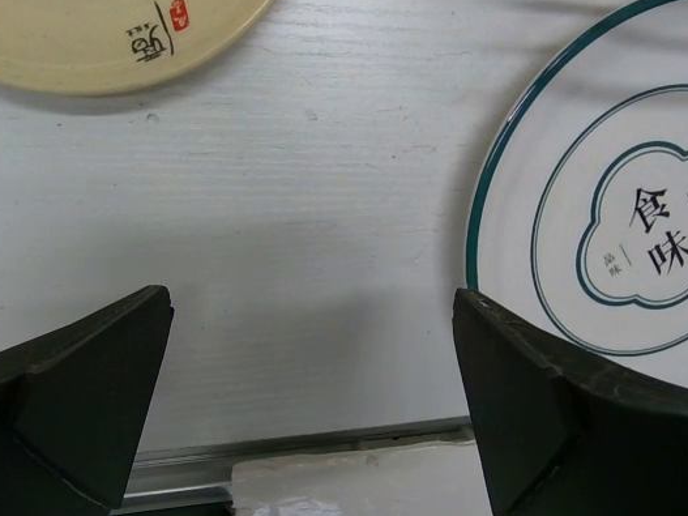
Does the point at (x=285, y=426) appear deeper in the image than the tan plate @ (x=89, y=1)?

yes

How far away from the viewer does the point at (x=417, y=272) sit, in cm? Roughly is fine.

approx. 21 cm

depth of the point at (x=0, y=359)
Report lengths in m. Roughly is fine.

approx. 0.09 m

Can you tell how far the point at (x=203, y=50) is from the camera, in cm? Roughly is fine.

approx. 15 cm

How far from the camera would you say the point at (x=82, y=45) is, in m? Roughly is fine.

approx. 0.15 m

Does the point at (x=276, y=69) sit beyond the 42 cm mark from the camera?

no

